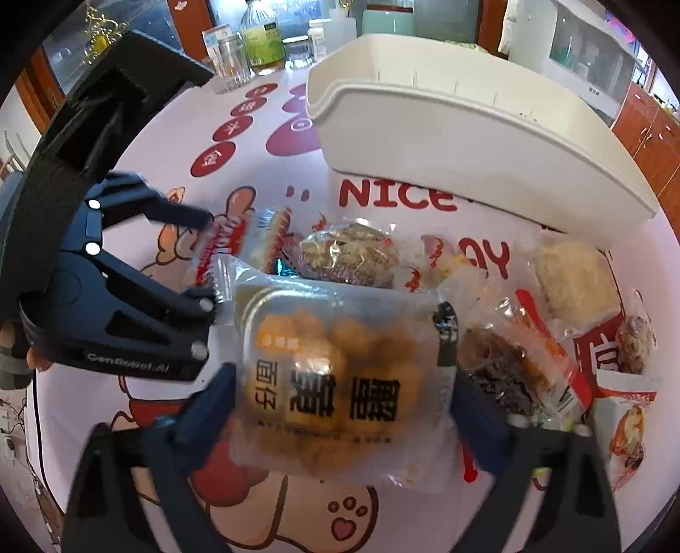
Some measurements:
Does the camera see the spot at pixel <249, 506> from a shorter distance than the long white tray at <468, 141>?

yes

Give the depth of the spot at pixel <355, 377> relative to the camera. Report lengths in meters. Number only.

0.087

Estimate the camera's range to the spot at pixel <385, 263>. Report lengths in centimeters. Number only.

13.7

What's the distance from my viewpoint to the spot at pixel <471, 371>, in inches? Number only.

4.3

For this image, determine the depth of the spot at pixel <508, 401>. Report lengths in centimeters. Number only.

9.7

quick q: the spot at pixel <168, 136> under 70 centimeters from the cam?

yes

